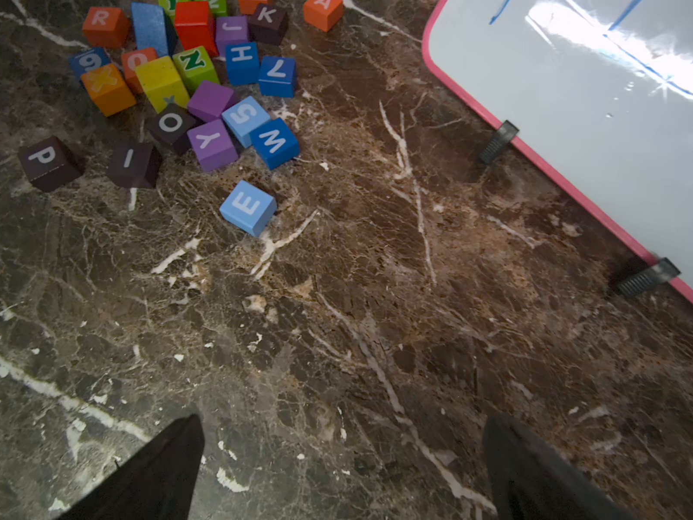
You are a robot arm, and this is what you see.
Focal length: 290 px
What direction, left or right, puts the gripper in line with the blue block located at (247, 208)?
Left.

Estimate the left/right move needed to align the gripper with the whiteboard located at (623, 85). [centimeters]
Right 18.7 centimetres.

To center the orange cube located at (103, 82) on the gripper's axis, what sideways and vertical motion is required in centimeters?
Left 19.8 centimetres / up 10.9 centimetres.

Work out whether, in its camera frame, the gripper shifts up or down to point straight at the blue block located at (247, 208).
Up.

How far is the blue block located at (247, 208) beyond where the jaws currently end, along the gripper axis in centimeters?
About 14.9 centimetres.

What up/down adjustment of the end effector, in its own frame, centers it on the whiteboard located at (623, 85) in centimeters?
Up 10.2 centimetres.

